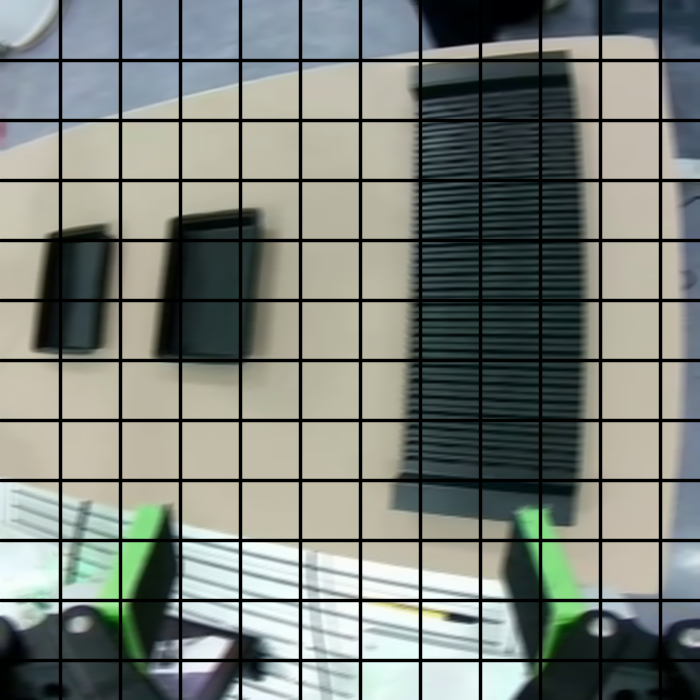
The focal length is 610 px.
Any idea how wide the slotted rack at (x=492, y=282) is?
I'd estimate 7.1 inches.
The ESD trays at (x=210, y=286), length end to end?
I'd guess 7.4 inches.
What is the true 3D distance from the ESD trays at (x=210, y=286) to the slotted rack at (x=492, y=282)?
About 14.2 inches.
